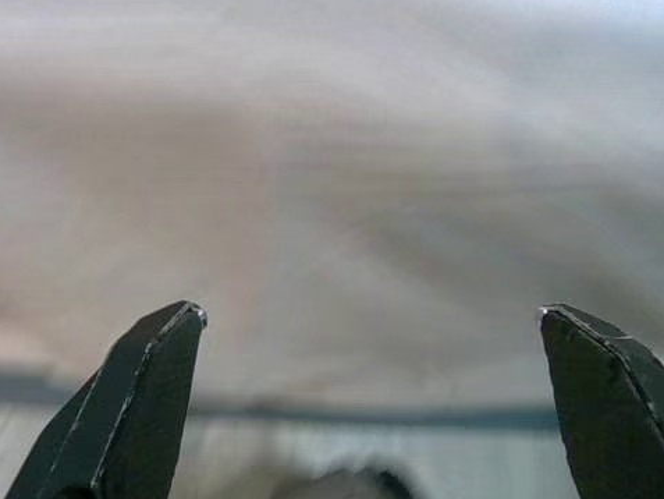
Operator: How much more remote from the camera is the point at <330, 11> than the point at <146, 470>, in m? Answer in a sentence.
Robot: The gap is 0.069 m.
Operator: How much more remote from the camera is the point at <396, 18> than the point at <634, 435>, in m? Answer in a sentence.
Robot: The gap is 0.072 m.
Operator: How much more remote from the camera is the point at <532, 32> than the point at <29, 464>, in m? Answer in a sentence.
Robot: The gap is 0.082 m.
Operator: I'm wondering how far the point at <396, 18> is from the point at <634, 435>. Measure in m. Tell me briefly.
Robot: Roughly 0.114 m in a straight line.
